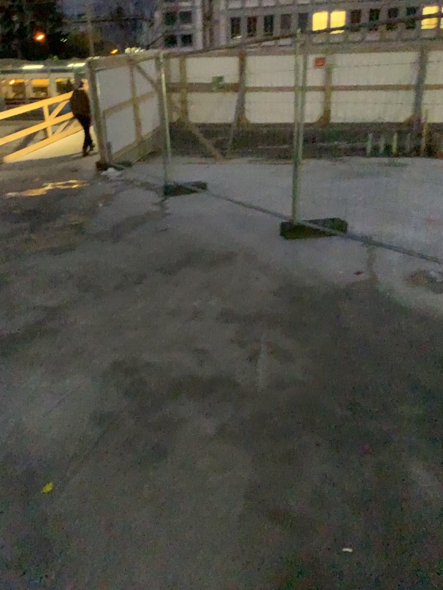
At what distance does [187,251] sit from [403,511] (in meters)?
3.26

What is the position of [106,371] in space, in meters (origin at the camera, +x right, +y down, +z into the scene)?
(-0.65, 0.47, 2.76)

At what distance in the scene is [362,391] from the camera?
255 centimetres

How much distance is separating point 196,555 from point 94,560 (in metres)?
0.35

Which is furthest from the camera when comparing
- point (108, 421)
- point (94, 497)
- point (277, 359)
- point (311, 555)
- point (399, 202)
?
point (399, 202)

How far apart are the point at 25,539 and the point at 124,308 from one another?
1926 millimetres

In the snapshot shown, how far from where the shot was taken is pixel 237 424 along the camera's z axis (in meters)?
2.32

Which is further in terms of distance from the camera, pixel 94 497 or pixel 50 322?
pixel 50 322

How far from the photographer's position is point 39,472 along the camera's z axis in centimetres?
205

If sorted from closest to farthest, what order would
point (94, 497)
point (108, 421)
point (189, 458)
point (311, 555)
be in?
point (311, 555)
point (94, 497)
point (189, 458)
point (108, 421)

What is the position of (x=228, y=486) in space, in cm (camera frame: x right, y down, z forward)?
(3, 80, 196)

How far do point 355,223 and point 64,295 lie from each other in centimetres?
278

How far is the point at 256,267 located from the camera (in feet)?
14.0

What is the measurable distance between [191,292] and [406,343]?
160 cm

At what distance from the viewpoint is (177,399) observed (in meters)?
2.51

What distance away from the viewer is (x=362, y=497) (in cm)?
189

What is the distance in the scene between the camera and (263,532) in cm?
175

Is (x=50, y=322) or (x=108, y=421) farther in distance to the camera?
(x=50, y=322)

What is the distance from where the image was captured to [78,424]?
233 cm

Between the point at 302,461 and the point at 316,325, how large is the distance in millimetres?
1294

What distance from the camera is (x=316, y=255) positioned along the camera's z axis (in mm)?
4492

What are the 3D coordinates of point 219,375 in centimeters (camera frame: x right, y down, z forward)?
(-1, 48, 270)
